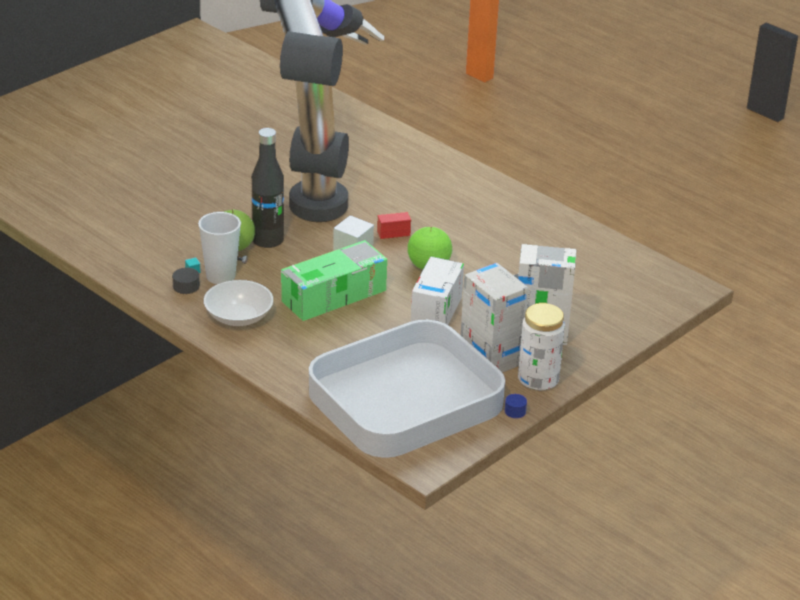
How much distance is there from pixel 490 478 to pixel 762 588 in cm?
67.6

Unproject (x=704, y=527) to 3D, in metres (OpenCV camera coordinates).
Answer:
(0.690, 0.516, 4.270)

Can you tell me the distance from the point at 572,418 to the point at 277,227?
133.1 centimetres

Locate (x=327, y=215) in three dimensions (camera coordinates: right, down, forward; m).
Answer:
(-0.138, -0.161, 3.580)

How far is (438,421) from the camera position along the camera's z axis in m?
3.044

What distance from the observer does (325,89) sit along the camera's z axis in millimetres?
3405

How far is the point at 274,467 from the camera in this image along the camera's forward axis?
14.398ft

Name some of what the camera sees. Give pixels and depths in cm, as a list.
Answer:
- box [494, 314]: 313.3 cm

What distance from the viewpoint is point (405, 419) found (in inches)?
122.21

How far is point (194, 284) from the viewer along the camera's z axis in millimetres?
3375

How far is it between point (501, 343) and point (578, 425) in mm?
1419

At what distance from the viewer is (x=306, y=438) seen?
14.696 ft

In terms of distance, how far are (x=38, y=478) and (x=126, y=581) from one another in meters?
0.409

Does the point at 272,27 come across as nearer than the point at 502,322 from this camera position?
No

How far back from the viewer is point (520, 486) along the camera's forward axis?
4.364 m

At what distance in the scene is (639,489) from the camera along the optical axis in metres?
4.370

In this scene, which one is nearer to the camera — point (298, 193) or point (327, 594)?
point (298, 193)

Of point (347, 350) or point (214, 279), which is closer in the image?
point (347, 350)
